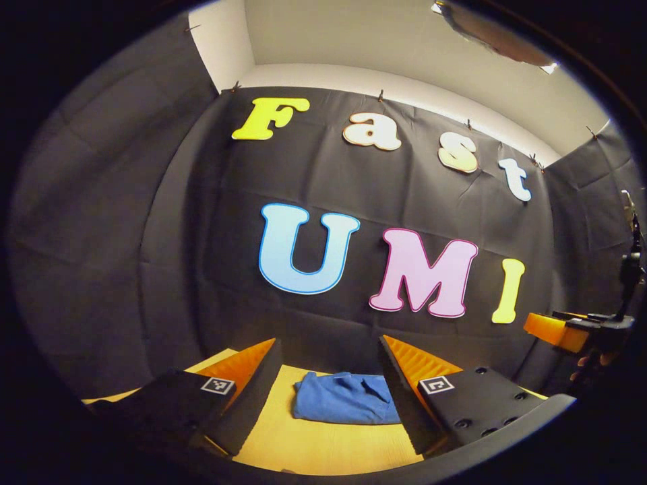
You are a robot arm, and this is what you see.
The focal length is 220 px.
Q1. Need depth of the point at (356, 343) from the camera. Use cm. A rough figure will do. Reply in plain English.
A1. The point at (356, 343) sits 65 centimetres from the camera.

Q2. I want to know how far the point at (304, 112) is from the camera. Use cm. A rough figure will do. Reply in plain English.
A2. The point at (304, 112) has a depth from the camera of 75 centimetres.

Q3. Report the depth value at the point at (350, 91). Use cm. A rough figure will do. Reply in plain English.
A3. Relative to the camera, the point at (350, 91) sits at a depth of 77 centimetres.

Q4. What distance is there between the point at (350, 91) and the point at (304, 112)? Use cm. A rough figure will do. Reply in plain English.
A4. The point at (350, 91) and the point at (304, 112) are 27 centimetres apart.

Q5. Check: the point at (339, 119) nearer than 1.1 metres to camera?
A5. Yes.

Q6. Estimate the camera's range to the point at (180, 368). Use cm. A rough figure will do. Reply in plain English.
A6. In this image, the depth of the point at (180, 368) is roughly 62 centimetres.

